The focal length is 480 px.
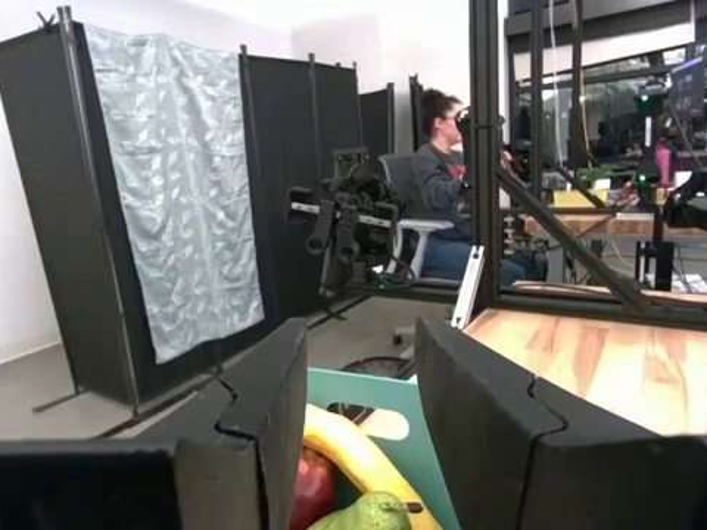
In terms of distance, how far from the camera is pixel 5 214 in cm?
243.9

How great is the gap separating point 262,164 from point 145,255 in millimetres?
832

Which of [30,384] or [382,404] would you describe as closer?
[382,404]

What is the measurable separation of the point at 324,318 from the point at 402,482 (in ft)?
8.539

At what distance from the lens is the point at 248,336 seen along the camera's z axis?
249.5 centimetres

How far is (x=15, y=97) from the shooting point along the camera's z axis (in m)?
1.856

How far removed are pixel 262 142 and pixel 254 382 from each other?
2562 millimetres

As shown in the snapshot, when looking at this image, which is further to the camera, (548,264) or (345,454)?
(548,264)

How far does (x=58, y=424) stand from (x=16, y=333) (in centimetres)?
92.2

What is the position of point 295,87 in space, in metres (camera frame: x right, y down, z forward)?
(-0.334, -1.011, 2.710)

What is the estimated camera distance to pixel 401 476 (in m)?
0.290

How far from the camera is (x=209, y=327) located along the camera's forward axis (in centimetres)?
226.1

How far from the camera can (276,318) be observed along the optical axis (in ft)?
8.610

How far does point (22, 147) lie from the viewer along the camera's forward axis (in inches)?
74.93

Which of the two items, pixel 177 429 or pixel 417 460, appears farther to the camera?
pixel 417 460

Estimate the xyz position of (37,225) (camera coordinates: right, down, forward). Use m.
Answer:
(-1.366, -0.168, 1.978)

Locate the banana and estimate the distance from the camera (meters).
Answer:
(349, 452), 0.292 meters

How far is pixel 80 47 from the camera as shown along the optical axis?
173.0 cm
